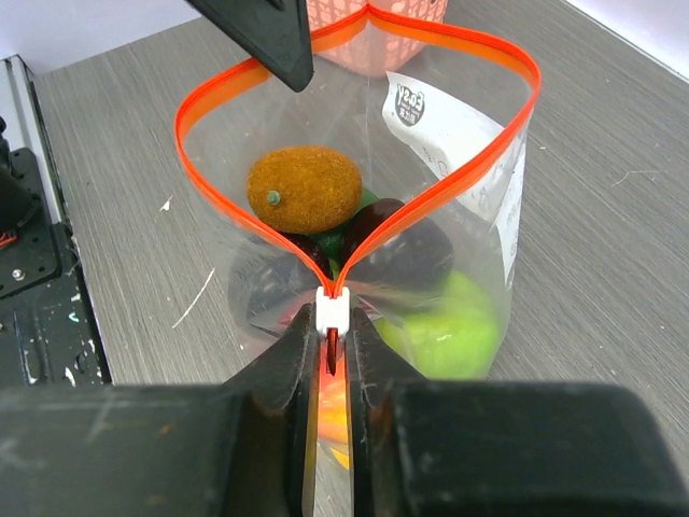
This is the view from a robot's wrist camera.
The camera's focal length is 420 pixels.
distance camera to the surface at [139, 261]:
16.6 inches.
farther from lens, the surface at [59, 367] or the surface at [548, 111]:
The surface at [548, 111].
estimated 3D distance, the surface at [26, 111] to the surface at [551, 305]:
25.9 inches.
